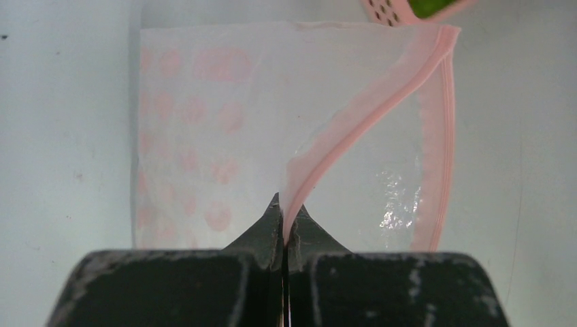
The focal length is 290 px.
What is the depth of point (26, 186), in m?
0.31
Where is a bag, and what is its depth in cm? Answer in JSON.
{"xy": [269, 95], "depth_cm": 30.6}
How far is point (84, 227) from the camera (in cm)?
31.4
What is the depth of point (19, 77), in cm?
29.8
